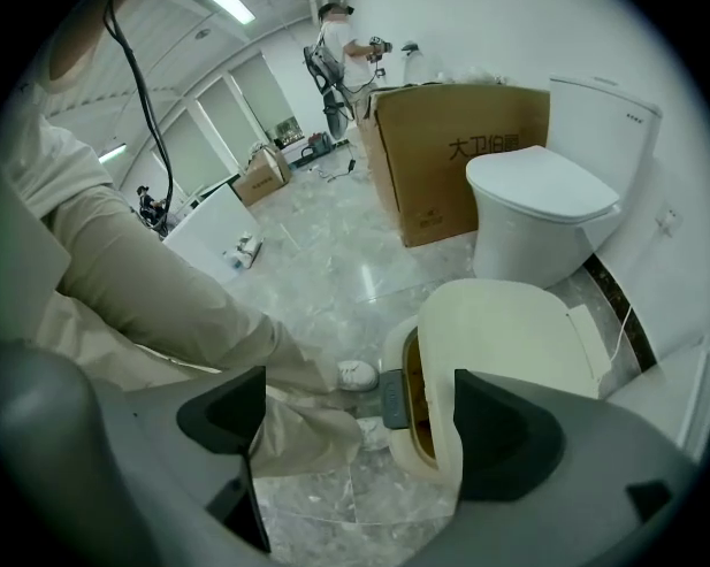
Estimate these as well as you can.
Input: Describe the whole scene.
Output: A wide, fisheye view shows a bright room with a glossy marble-patterned floor, seen from between two dark gripper jaws. A cream bin with a grey pedal sits in front, near a white toilet and a large cardboard box, while someone in light trousers stands on the left. Further back, another person wearing a backpack holds a device, and more boxes and items lie on the floor.
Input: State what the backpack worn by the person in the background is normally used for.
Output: Carrying belongings
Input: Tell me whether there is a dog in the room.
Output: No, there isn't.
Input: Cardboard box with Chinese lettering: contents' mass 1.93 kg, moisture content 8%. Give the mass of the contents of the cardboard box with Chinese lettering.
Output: 1.93 kg
Input: Depth to point x=295, y=197, please. I need it in cm. A rough figure will do.
Output: 181
